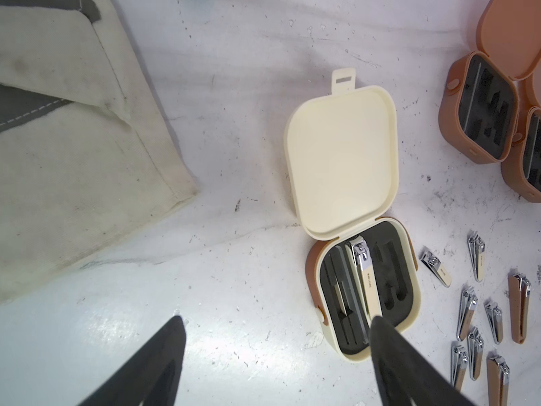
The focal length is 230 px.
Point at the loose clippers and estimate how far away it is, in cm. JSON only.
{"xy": [436, 266], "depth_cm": 25.1}
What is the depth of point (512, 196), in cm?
32.1
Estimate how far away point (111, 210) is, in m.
0.154
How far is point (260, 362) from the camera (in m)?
0.192
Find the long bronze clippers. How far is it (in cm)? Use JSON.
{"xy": [519, 309], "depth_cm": 30.3}
